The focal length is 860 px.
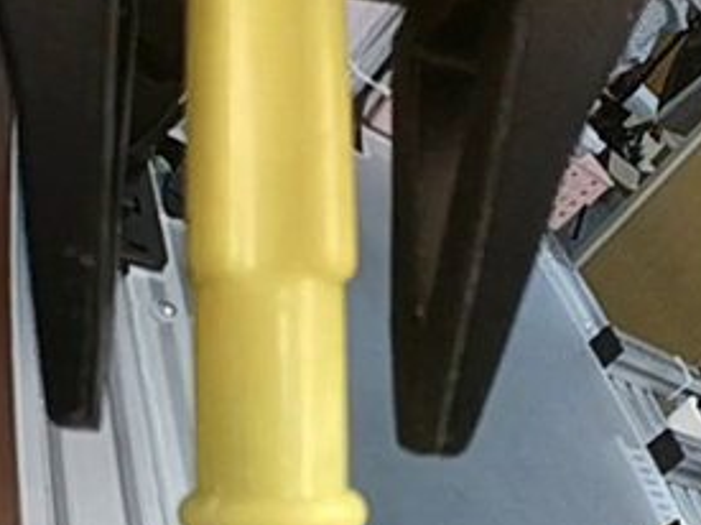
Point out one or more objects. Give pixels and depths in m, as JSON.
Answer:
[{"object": "yellow-handled screwdriver", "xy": [271, 182], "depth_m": 0.080}]

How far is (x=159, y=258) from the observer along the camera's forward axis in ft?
1.35

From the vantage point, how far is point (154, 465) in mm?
322

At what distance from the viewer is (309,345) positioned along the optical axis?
79mm

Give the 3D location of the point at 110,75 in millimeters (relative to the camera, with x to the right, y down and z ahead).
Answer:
(-22, -18, 76)

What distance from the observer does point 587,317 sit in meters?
0.78

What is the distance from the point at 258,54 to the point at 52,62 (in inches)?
0.78

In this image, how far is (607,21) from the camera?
83 mm

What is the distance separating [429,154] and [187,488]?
24.3cm

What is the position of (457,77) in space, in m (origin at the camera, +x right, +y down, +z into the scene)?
(0.015, -0.026, 0.116)

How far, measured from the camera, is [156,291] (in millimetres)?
402

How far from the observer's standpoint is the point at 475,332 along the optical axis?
88 millimetres

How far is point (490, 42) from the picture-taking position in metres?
0.09
